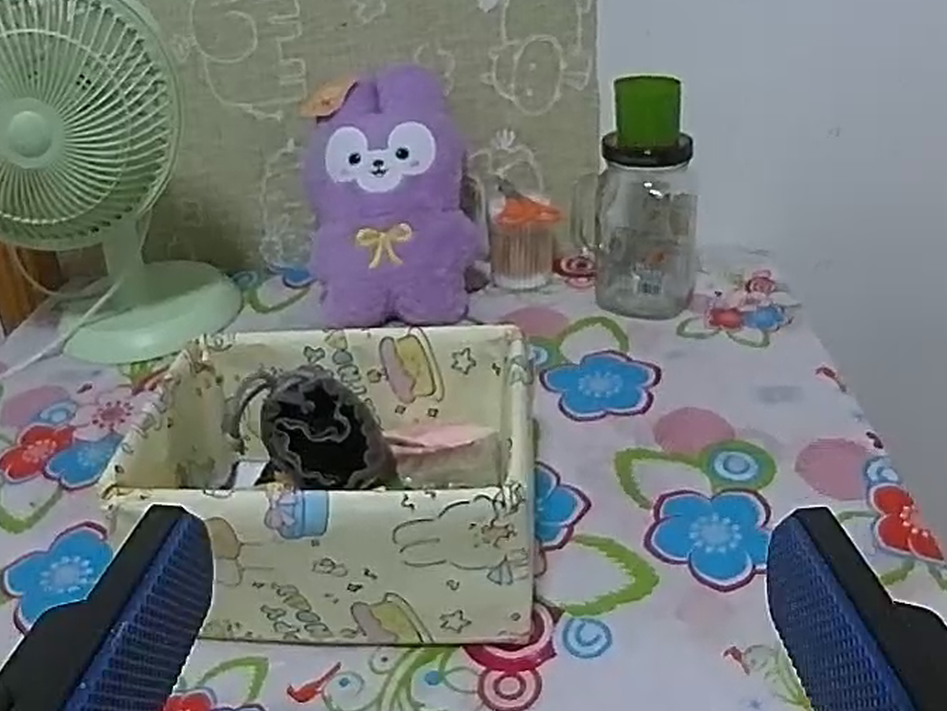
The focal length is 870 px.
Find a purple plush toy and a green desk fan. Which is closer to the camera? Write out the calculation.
Purple plush toy: pixel (396, 244), depth ≈ 68.2 cm
Green desk fan: pixel (44, 97), depth ≈ 54.2 cm
Compare the depths: 54.2 < 68.2
Answer: green desk fan
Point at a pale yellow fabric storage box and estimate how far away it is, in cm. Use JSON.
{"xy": [349, 568], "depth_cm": 36.4}
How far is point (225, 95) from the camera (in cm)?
76.9
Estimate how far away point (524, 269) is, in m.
0.752
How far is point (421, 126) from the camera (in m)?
0.712
